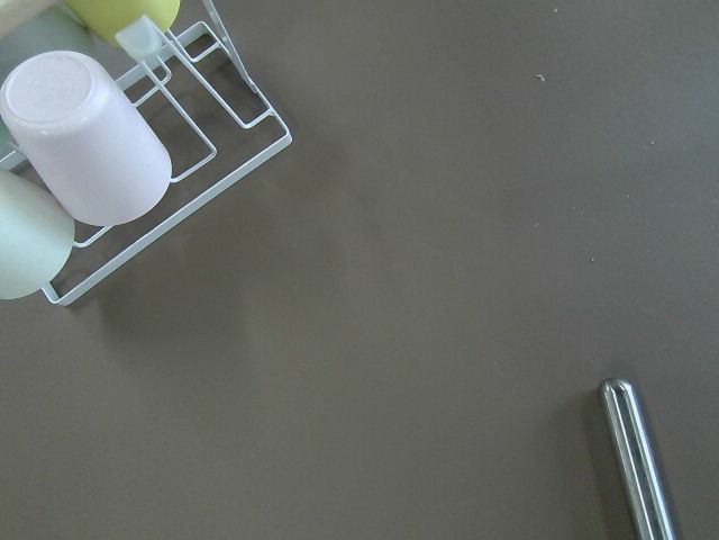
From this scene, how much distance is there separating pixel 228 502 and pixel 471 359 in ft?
0.67

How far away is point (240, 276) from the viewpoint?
0.41 meters

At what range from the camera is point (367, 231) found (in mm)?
411

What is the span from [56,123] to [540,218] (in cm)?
32.8

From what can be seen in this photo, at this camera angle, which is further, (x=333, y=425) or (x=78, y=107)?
(x=333, y=425)

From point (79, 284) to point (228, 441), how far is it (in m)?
0.17

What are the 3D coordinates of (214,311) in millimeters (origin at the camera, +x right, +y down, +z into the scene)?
(-113, 30, 406)

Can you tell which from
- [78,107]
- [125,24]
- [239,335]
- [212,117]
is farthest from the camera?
[212,117]

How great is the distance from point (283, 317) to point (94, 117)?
0.19 m

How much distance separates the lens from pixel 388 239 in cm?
40.9

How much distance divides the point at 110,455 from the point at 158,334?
0.311ft

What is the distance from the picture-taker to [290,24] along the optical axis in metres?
0.45

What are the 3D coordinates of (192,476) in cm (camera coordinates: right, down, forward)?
(-12.3, 14.9, 38.4)

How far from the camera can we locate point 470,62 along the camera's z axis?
43.3cm

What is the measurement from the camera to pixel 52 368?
405 mm

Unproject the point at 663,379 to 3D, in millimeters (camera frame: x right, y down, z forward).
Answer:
(220, 77, 378)

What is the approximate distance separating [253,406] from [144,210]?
16.1 centimetres

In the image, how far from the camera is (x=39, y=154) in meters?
0.28

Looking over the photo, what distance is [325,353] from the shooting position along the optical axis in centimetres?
39.5

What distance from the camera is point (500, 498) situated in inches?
14.54

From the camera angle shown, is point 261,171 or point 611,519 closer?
point 611,519

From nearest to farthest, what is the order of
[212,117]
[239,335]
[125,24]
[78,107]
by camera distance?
[78,107] → [125,24] → [239,335] → [212,117]
